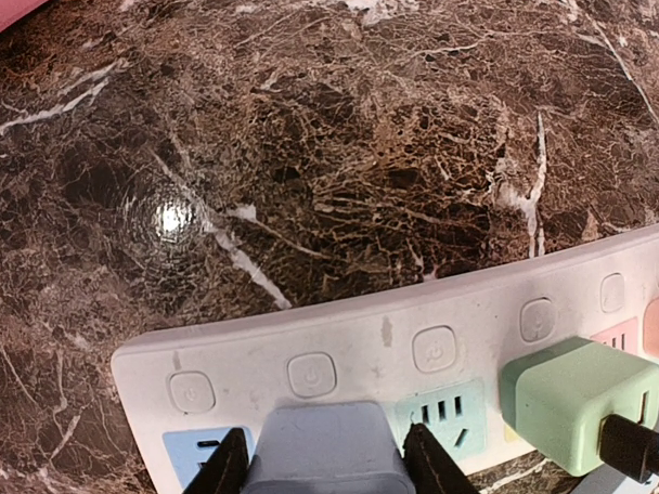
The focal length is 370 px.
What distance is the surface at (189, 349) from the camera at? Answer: 4.4in
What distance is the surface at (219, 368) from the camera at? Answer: 4.5in
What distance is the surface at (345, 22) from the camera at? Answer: 5.6in
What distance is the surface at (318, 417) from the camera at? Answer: 4.2in
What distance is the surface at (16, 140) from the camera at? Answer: 5.3in
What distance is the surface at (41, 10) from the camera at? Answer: 5.2in
